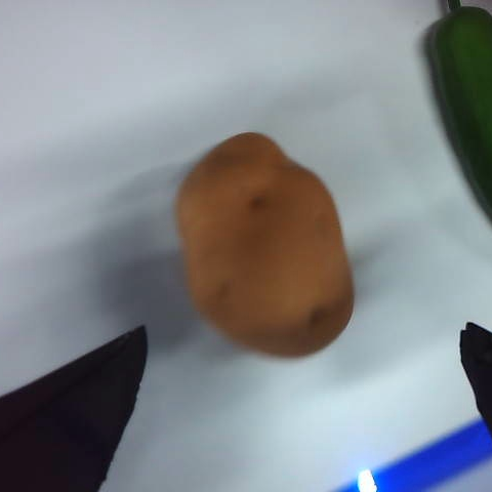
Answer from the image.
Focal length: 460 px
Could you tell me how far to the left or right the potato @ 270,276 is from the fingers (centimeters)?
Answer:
left: 1.4 centimeters
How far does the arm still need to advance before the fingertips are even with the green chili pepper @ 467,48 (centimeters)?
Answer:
13.4 centimeters
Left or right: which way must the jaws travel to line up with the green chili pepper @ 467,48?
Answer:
right
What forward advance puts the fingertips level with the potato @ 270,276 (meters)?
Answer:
0.045 meters
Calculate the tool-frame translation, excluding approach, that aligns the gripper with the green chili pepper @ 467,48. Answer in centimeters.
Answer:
right: 7.5 centimeters, up: 8.1 centimeters
